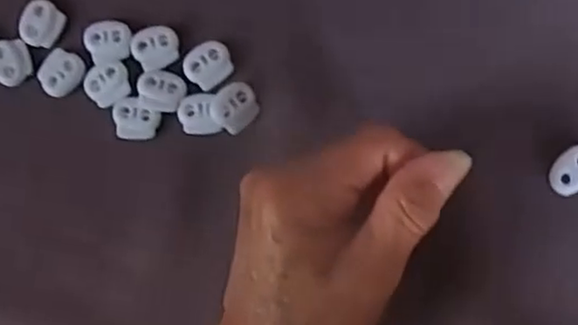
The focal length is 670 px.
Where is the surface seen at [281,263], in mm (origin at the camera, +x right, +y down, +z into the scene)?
(-2, 36, 237)

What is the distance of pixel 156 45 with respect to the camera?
318 mm

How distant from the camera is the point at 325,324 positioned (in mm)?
239

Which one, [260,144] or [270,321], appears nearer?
[270,321]

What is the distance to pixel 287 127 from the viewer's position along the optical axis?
307mm

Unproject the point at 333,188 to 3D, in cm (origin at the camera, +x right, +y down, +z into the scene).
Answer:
(1.6, 0.9, 23.9)

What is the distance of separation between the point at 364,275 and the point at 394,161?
43 millimetres

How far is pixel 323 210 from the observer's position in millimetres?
238

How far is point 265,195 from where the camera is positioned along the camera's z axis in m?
0.240

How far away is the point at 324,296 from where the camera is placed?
0.778 feet

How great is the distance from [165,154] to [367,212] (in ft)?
0.380

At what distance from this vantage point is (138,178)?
31.6cm

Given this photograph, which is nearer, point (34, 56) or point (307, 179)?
point (307, 179)

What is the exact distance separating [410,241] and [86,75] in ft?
0.588

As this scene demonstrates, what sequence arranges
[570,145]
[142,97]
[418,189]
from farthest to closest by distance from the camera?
[142,97] > [570,145] > [418,189]

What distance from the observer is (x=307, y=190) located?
9.35 inches

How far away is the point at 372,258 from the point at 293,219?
31 mm

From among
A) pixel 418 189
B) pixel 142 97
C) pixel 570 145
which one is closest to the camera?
pixel 418 189

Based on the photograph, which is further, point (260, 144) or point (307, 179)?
point (260, 144)

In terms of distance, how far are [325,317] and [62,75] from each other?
0.176 metres

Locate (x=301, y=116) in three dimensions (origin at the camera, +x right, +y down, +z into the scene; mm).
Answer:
(6, -21, 306)

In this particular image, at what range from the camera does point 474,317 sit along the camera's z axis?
0.942 feet

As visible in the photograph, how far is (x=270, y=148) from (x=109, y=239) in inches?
3.36
